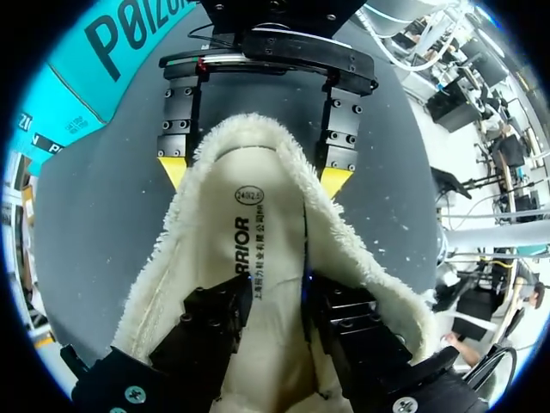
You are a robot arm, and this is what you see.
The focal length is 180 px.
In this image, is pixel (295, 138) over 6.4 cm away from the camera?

yes

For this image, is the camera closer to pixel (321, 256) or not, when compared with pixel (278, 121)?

yes

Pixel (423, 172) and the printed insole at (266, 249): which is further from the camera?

pixel (423, 172)

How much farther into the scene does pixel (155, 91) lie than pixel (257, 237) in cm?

2.1 cm

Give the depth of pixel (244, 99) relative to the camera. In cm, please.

14.1 cm

